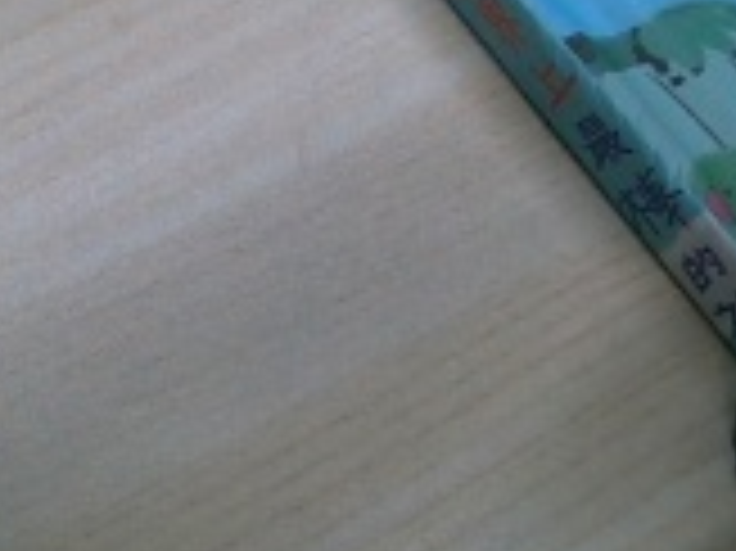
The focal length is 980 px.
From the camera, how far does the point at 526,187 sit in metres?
0.12

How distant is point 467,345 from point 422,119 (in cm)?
2.8

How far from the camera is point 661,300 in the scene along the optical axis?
115 mm

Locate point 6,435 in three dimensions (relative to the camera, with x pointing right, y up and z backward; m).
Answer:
(-0.037, -0.017, -0.097)

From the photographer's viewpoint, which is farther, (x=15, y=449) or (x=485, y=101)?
(x=485, y=101)

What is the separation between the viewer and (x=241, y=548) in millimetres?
97

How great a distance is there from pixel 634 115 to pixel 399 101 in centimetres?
2.6

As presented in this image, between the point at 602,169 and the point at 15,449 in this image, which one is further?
the point at 602,169

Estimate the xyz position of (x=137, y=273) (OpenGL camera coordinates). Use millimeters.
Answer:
(-25, 0, -105)

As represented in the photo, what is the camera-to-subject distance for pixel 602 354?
0.365ft

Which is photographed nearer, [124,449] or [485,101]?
[124,449]

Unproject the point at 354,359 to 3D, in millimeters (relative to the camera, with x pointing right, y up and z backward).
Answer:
(-2, -9, -106)

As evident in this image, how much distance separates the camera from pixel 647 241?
11.7 centimetres

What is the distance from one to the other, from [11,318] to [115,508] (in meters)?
0.02

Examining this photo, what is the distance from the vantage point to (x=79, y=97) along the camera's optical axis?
0.11m

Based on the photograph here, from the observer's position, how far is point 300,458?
101 mm

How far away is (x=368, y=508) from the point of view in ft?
0.33

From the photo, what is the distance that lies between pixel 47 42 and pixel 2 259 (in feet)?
0.10

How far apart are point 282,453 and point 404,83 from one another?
0.05 m

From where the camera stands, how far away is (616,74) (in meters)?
0.12
